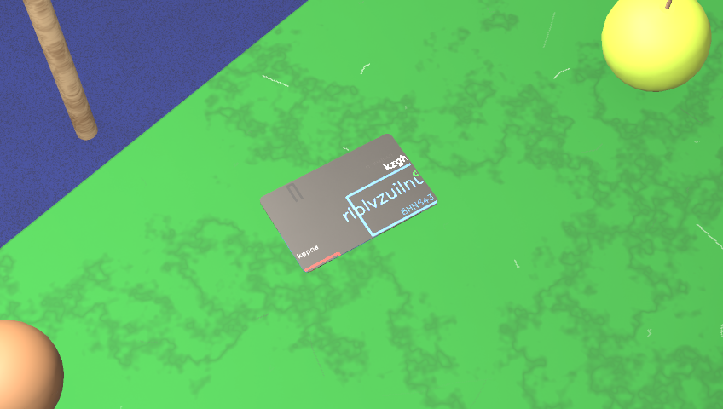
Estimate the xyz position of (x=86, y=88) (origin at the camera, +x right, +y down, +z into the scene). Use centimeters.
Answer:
(-36.4, -15.4, 151.1)

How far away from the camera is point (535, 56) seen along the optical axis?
685 mm

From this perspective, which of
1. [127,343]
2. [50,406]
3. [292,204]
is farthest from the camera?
[292,204]

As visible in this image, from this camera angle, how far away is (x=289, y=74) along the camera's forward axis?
26.70 inches

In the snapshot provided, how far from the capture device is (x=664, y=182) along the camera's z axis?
2.106ft

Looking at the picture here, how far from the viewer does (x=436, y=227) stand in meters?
0.628

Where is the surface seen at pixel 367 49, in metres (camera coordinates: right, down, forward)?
(0.004, -0.093, 0.687)

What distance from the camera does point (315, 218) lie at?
63.0 cm

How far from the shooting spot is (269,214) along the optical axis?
63.1cm

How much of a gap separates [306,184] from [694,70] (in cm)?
22.7

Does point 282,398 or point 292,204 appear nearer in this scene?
point 282,398

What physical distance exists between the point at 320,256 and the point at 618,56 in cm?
20.2

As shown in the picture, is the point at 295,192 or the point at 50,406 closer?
the point at 50,406

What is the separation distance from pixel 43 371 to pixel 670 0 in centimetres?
38.2

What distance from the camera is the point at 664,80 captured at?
64.0cm

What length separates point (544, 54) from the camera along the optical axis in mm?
685

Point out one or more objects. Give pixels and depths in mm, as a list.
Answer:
- card (348, 202): 635 mm

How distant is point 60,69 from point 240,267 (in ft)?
2.626
